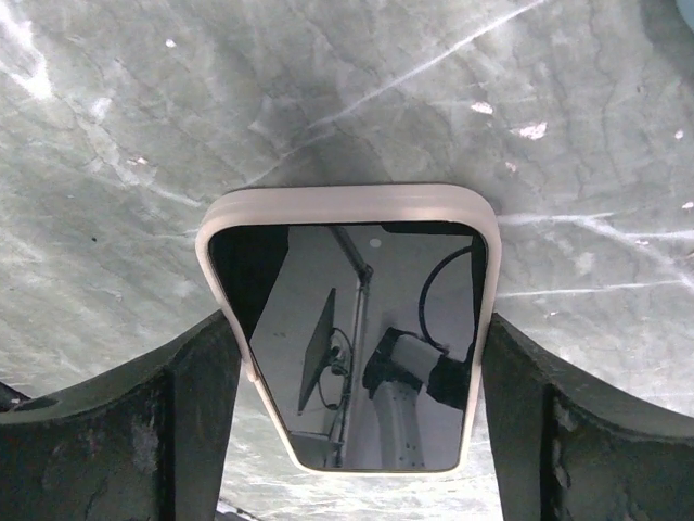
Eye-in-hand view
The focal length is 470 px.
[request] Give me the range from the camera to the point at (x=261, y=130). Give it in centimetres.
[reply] The camera is 10.6 cm from the point at (x=261, y=130).
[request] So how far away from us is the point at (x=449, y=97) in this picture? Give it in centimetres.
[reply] 9.7 cm.
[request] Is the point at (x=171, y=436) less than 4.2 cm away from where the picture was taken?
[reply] no
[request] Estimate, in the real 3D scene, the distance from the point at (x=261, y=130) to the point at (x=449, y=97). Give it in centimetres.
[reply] Roughly 4.2 cm in a straight line.
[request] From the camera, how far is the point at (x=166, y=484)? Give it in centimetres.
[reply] 9.3 cm.
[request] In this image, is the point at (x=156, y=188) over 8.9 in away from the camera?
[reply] no
